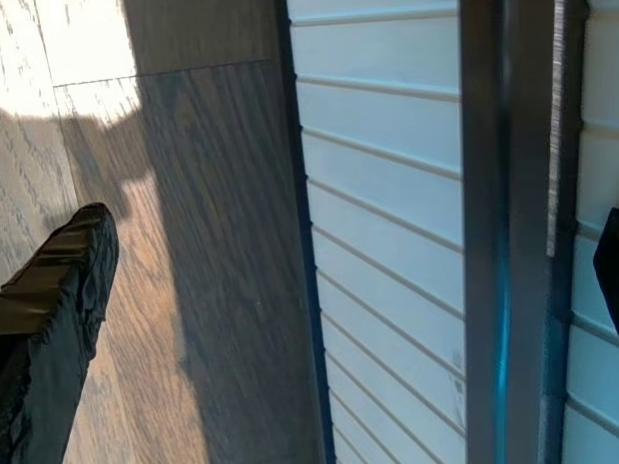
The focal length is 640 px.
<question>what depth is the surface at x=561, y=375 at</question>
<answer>14.8 centimeters, roughly.</answer>
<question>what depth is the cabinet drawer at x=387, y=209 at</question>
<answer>20.9 centimeters, roughly.</answer>
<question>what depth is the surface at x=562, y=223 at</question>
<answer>13.4 centimeters, roughly.</answer>
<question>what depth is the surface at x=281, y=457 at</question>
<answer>45.6 centimeters, roughly.</answer>
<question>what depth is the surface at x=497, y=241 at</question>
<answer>14.5 centimeters, roughly.</answer>
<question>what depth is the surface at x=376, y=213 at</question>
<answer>21.8 centimeters, roughly.</answer>
